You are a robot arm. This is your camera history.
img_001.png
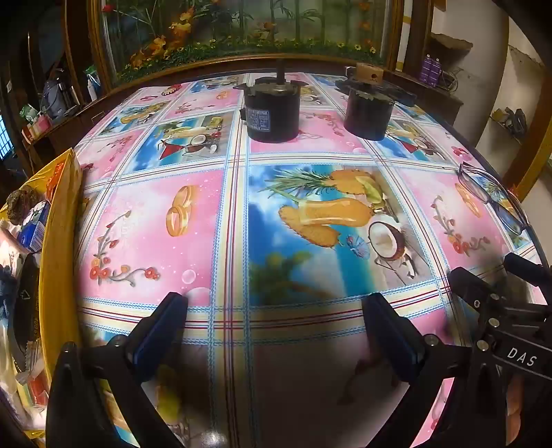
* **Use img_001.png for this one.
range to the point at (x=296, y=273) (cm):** 12.6
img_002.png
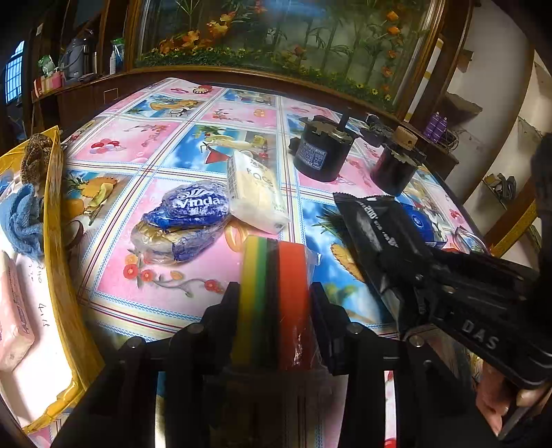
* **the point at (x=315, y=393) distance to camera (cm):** 9.7
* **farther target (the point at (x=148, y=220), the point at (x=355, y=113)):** point at (x=355, y=113)
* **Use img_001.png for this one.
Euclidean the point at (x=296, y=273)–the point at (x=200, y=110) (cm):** 30.9
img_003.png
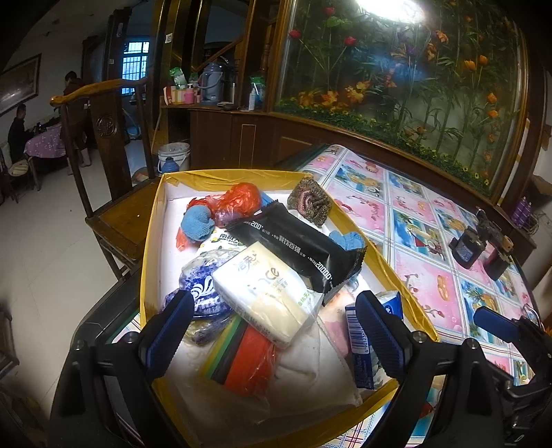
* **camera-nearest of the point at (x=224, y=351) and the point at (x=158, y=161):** point at (x=224, y=351)
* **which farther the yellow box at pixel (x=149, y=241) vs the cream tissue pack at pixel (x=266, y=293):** yellow box
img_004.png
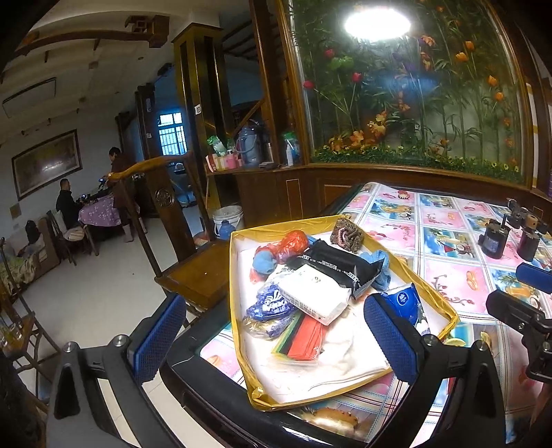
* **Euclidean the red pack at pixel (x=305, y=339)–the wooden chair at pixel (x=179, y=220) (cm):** 92.2
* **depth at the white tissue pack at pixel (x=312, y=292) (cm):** 20.2
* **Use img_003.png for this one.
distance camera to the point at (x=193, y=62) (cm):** 146.0
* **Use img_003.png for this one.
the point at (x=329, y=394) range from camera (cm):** 11.9
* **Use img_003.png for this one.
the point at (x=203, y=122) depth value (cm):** 141.4
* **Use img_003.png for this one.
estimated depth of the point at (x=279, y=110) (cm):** 135.7
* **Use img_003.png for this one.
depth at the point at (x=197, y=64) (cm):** 149.9
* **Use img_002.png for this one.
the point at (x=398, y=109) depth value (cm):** 109.3
